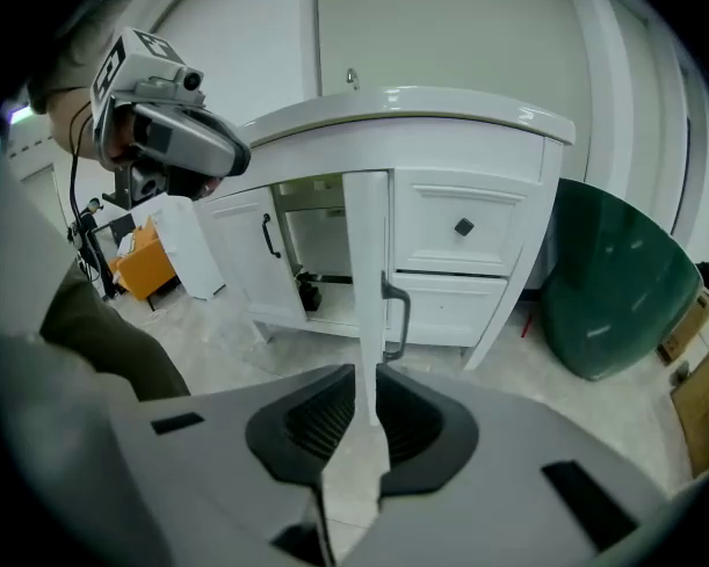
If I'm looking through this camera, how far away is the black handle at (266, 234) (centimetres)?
43.5
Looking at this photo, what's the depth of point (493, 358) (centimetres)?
59.7
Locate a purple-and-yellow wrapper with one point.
Can't see any purple-and-yellow wrapper.
